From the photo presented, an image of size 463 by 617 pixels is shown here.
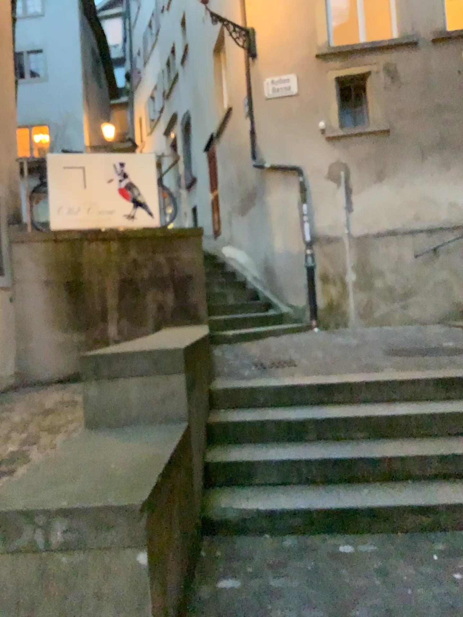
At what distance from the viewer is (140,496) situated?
1.50 metres

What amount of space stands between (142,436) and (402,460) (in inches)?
62.1

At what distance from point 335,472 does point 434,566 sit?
2.41ft

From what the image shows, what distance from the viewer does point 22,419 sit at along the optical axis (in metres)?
3.88

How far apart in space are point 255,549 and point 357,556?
47 centimetres

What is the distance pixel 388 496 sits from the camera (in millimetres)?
2705

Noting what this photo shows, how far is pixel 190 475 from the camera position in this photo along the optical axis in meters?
2.62

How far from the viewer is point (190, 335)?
3311mm

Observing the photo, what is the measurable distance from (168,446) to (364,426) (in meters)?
1.63

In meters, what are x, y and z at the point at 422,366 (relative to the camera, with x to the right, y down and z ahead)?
(1.40, 0.47, 3.80)

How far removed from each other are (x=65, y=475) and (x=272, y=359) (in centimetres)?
310

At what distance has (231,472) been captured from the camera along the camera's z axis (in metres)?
2.96

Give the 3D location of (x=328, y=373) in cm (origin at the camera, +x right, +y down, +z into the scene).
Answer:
(72, 53, 382)

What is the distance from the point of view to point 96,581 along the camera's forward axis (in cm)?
140

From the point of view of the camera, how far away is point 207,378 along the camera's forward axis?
11.5 ft

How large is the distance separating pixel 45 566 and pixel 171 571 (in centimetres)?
43

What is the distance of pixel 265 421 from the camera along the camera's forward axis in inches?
129

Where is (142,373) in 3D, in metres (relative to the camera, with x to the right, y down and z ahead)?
(-0.41, 0.33, 2.41)
